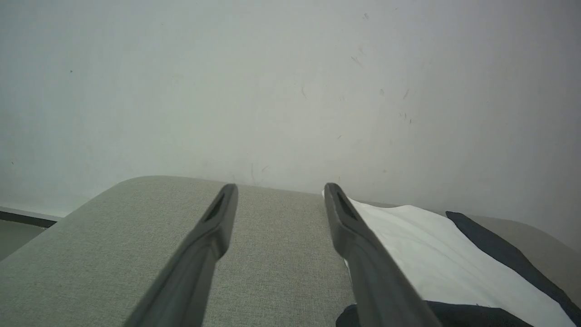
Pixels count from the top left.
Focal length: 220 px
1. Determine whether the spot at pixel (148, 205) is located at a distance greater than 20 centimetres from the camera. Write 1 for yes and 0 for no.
1
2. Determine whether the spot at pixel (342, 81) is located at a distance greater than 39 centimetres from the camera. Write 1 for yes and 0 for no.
1
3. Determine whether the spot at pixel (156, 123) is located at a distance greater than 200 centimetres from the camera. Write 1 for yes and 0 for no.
0
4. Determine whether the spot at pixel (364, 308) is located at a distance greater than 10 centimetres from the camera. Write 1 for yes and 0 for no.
0
